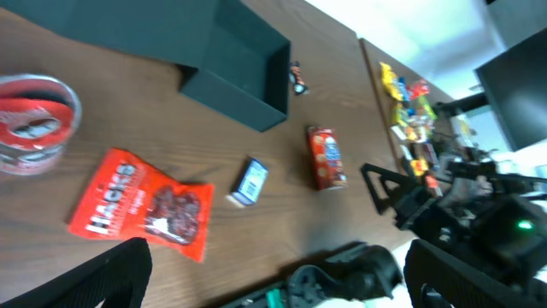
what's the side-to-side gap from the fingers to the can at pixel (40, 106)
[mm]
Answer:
left by 212 millimetres
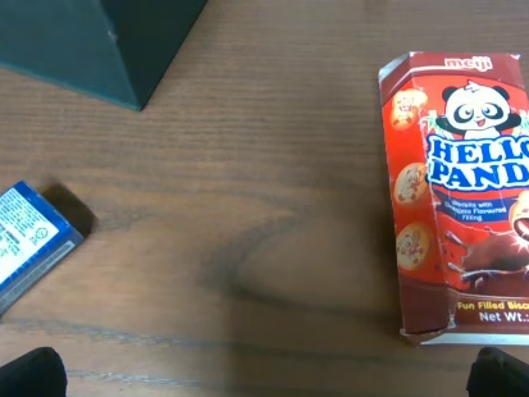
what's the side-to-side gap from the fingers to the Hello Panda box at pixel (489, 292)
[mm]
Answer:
right by 90 millimetres
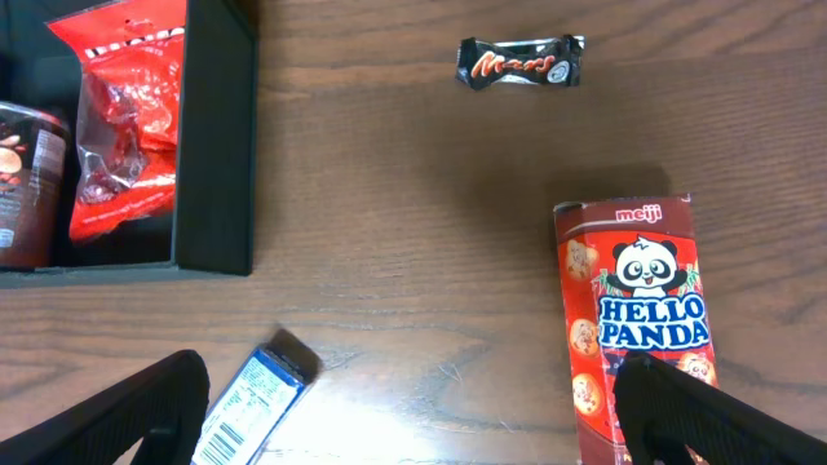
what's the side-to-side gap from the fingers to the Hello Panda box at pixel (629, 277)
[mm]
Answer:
right by 116 millimetres
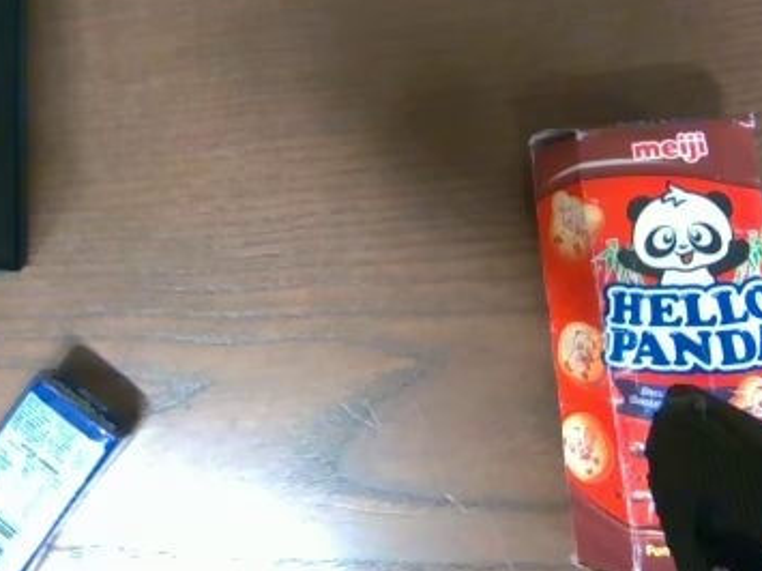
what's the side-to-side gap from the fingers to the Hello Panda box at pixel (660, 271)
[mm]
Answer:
right by 112 millimetres
